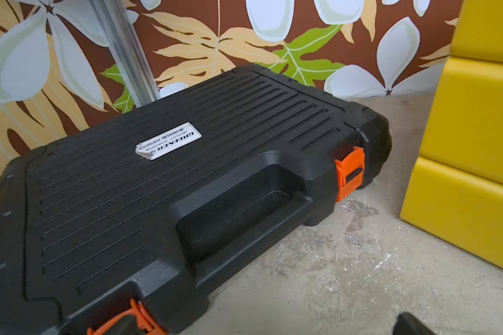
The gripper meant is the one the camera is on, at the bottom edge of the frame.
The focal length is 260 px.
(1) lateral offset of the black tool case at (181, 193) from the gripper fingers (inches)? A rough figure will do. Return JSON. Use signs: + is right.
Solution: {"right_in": -3}
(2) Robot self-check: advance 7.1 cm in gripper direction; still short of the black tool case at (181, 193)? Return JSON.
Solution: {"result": true}
